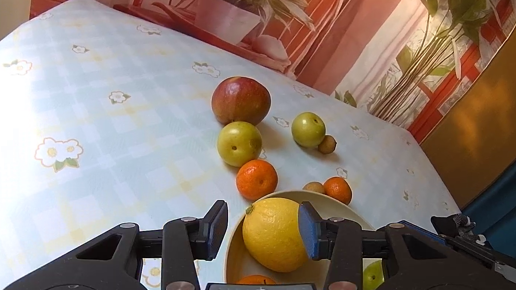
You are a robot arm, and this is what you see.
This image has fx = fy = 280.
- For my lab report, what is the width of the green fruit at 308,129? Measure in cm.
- 4.8 centimetres
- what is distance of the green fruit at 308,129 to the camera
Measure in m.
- The camera is 0.358 metres from the green fruit at 308,129.
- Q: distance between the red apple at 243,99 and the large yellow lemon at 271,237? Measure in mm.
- About 167 millimetres apart.
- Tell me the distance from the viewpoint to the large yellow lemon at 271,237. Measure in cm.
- It's about 18.6 centimetres away.
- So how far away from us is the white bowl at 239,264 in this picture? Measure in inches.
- 7.8 inches, roughly.
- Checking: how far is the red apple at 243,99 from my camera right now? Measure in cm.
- 30.5 centimetres from the camera.
